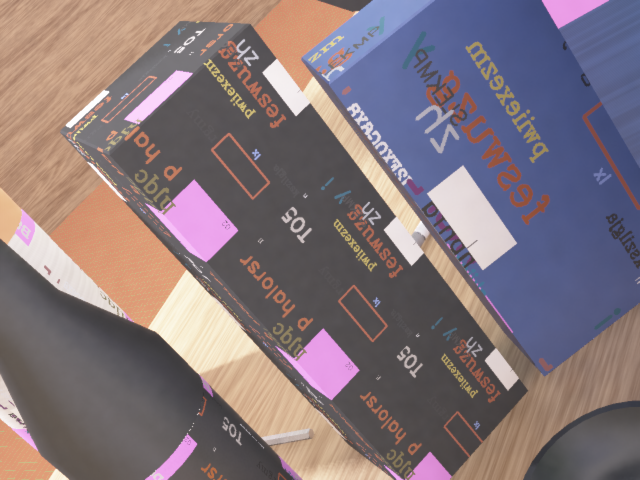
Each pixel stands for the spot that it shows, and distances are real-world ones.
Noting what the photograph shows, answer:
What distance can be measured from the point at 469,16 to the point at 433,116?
3.9 cm

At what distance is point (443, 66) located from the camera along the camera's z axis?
1.241 feet

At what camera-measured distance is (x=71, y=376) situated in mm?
344

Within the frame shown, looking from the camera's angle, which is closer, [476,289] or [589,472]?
[589,472]

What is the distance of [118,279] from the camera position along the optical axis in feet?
10.870

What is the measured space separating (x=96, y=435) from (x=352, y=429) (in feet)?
0.392

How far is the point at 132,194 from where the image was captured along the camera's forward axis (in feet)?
1.231

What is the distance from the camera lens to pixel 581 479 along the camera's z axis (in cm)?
38.7

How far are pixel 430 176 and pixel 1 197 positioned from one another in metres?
0.243

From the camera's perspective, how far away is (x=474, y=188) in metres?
0.402

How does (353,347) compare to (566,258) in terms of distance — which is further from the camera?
(566,258)

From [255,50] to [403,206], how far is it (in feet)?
0.937

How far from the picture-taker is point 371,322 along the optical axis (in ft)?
1.315

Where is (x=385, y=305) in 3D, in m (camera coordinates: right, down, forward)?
(0.026, 0.026, 0.402)

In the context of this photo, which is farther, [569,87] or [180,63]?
[569,87]

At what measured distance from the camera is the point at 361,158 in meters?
0.710

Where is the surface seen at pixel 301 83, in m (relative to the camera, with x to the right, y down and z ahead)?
(-0.066, -0.555, 3.616)
